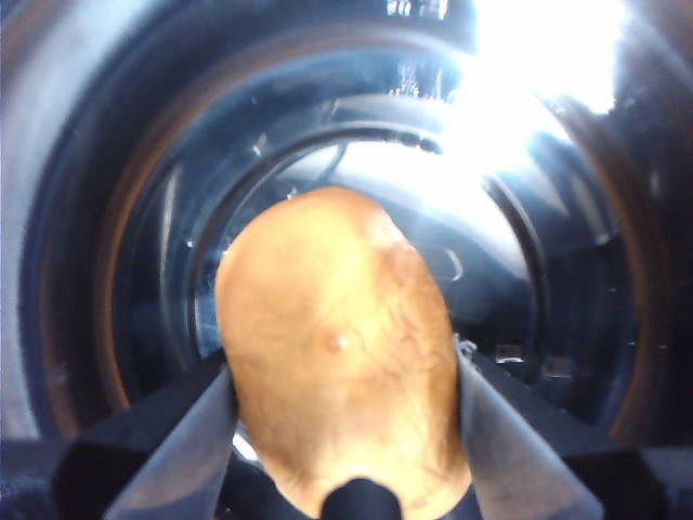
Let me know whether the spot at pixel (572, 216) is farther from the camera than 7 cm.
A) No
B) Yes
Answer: B)
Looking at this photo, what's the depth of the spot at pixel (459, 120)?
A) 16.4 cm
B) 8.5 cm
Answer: A)
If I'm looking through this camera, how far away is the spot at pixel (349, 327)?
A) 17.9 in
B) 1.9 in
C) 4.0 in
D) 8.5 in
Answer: C)
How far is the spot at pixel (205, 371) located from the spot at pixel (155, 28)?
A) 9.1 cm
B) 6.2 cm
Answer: A)
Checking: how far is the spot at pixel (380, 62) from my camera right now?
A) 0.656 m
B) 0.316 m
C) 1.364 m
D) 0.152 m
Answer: D)
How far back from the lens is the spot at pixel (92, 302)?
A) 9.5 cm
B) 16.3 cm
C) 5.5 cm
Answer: B)
